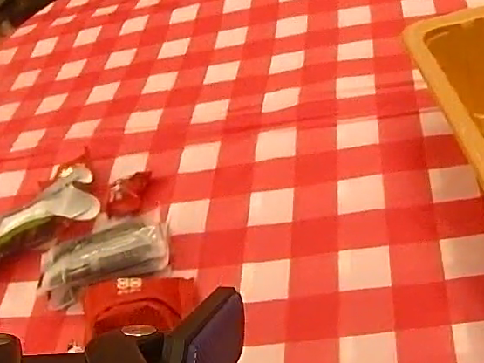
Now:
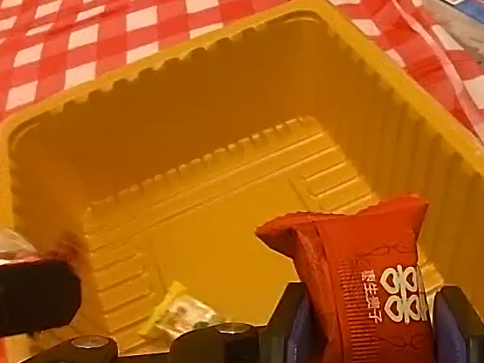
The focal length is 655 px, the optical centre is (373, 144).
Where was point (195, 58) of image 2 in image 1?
out of view
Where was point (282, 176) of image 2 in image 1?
out of view
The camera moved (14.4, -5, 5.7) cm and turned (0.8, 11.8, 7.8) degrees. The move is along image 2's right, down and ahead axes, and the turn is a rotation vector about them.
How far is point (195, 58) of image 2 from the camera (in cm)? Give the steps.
In image 1: out of view, so can't triangulate
Estimated depth ≈ 36.5 cm
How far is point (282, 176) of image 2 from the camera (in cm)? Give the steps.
In image 1: out of view, so can't triangulate
Estimated depth ≈ 36.7 cm
